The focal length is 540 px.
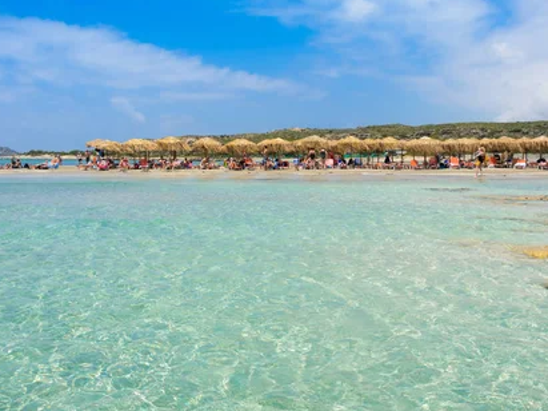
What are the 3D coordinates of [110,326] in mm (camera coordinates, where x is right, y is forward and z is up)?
(-1602, 5258, -1178)

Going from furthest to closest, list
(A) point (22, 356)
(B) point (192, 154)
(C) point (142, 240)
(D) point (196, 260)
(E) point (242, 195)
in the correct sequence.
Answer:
(B) point (192, 154) > (E) point (242, 195) > (C) point (142, 240) > (D) point (196, 260) > (A) point (22, 356)

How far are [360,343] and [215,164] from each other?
37.1 m

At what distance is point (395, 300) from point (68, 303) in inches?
144

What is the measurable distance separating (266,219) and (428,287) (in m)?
6.53

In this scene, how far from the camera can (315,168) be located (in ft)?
124

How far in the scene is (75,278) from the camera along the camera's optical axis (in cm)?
716

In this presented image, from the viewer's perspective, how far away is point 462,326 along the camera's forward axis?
5228 mm

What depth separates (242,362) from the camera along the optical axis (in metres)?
4.43

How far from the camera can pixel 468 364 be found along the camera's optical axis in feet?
14.3

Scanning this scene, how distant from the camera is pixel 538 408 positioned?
367 centimetres

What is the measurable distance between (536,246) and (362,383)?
6.40 metres

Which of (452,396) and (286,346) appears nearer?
(452,396)

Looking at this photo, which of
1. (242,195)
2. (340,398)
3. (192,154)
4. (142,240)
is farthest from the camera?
(192,154)

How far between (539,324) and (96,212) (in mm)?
11872

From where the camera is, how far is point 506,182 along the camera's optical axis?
26.2 m

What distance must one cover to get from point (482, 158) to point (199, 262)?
26870 millimetres

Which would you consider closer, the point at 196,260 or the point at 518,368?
the point at 518,368

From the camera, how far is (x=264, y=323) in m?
5.33

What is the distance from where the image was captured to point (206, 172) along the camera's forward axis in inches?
1388

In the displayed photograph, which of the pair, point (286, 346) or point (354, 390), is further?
point (286, 346)

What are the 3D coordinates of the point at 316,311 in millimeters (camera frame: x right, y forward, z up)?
(451, 5707, -1122)

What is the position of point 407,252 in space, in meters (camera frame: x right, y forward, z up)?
(2.14, 8.67, -0.76)
